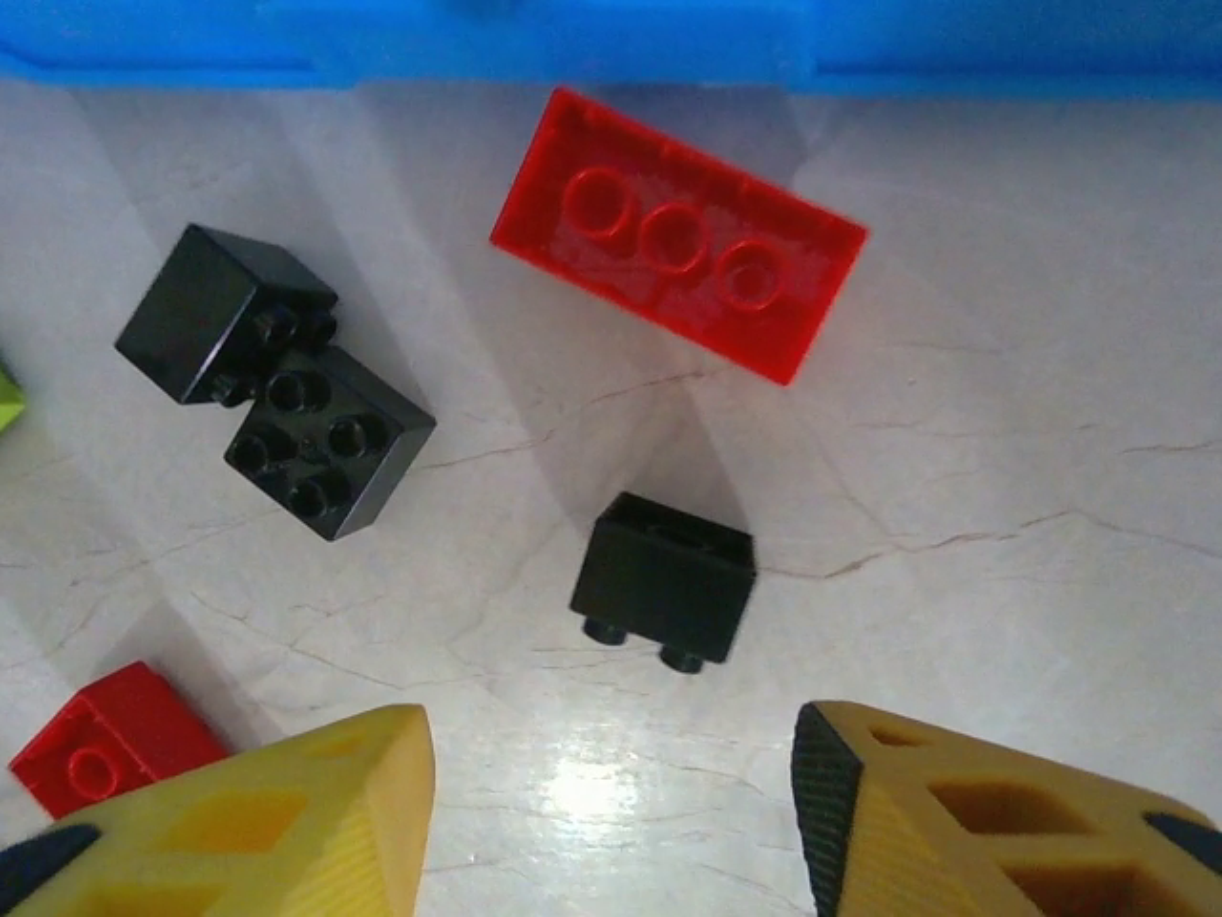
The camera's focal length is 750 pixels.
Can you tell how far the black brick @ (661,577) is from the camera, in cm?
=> 13.9 cm
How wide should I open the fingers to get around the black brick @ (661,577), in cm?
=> 3.1 cm
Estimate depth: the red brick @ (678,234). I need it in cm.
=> 14.2 cm
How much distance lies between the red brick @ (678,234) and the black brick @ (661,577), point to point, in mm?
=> 65 mm
